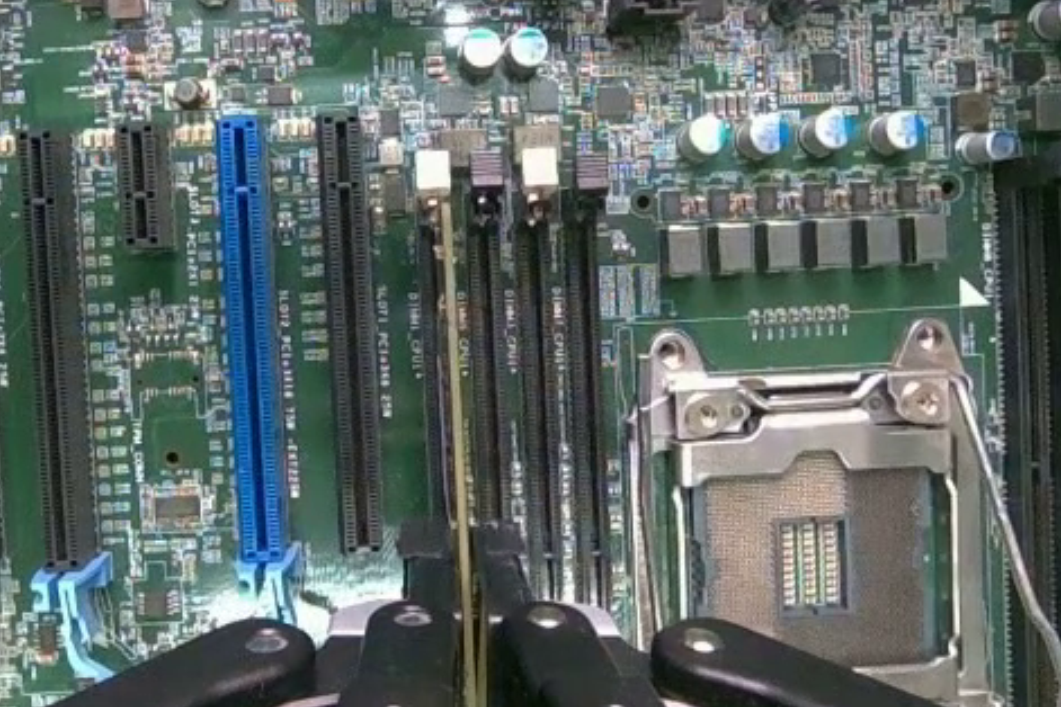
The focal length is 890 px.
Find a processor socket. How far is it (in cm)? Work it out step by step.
Pixel: (807, 539)
Opposite edges: (670, 533), (984, 511)
Size in pixels = sqrt((984 - 670)^2 + (533 - 511)^2) = 315 px
True size ≈ 6.8 cm
Depth = focal length * true size / size in pixels = 890 * 6.8 / 315 = 19.2 cm
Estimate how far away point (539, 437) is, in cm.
18.9
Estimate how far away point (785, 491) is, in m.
0.188
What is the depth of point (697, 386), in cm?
18.8
